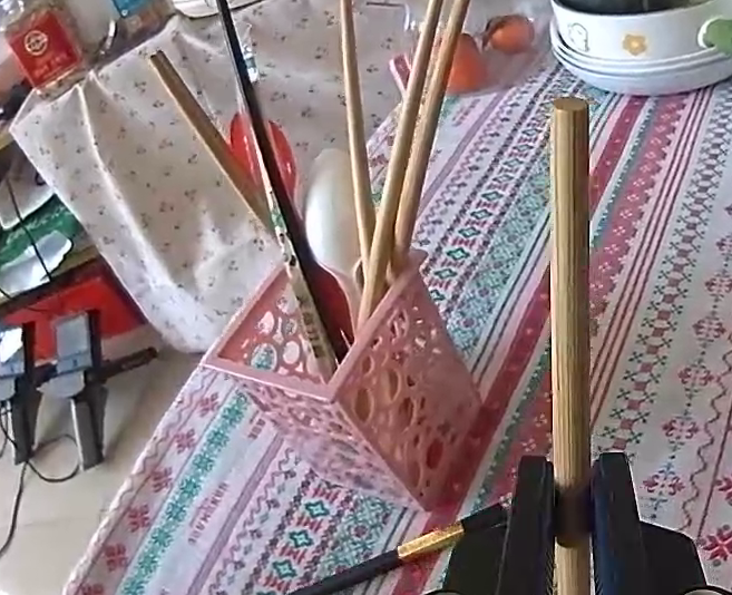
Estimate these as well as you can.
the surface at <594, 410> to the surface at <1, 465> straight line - 43.5 in
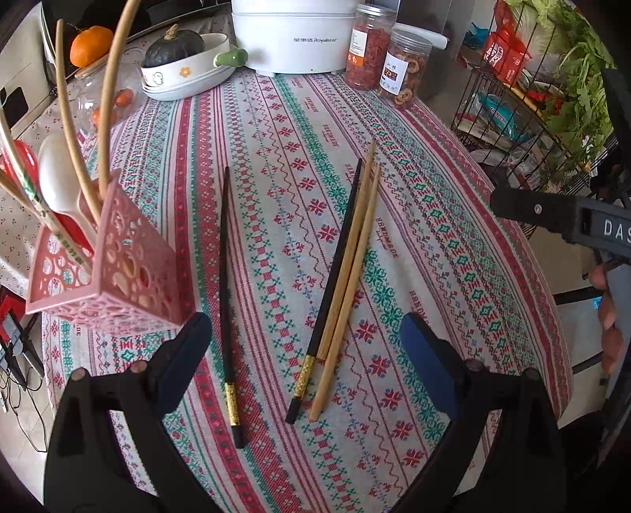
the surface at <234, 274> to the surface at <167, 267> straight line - 2.1 in
